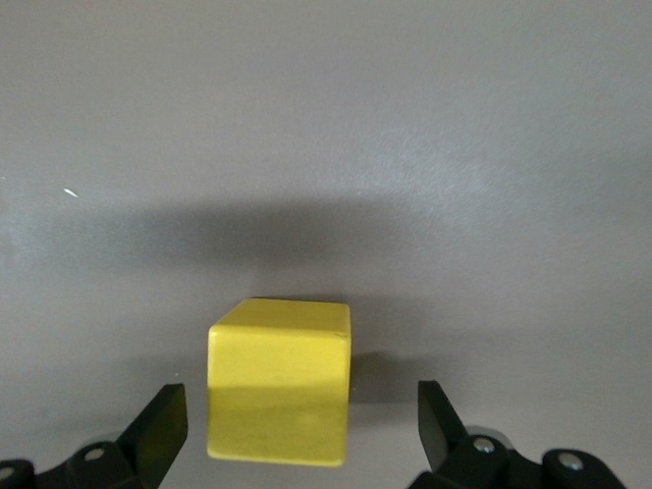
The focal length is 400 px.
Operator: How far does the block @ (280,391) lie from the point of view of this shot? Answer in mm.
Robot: 139
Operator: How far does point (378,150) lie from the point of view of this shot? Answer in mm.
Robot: 176
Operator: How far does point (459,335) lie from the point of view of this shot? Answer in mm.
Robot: 180
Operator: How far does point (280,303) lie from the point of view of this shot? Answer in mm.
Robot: 177
